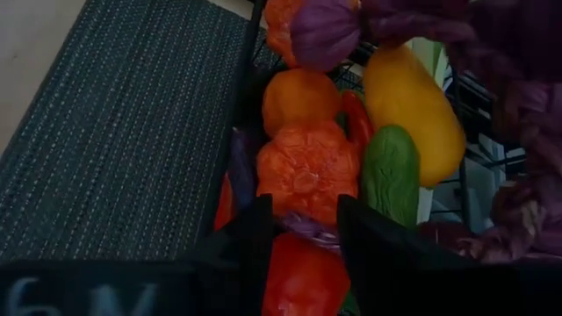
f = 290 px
What is the depth value of the red pepper @ (303, 281)? Tell me briefly.
About 16 centimetres from the camera.
How far does point (185, 61) sit from the red pepper @ (303, 281)? Tell me briefly.
Close to 25 centimetres.
Report the depth value at point (313, 189). Tell me briefly.
18 centimetres or so.
Would you say point (416, 112) is behind point (200, 172), depth-wise, from the camera's view?
no
